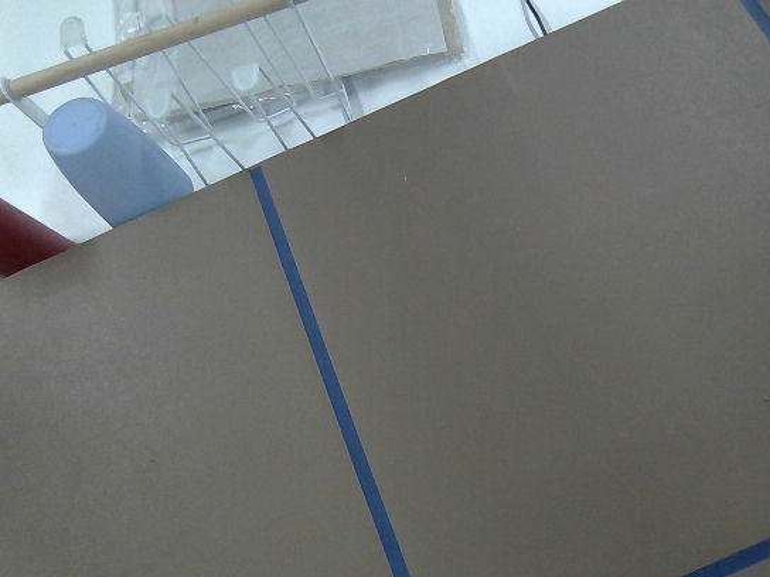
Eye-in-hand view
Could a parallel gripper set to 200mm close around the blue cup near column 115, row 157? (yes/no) Yes.
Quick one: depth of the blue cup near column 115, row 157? 49.4cm.
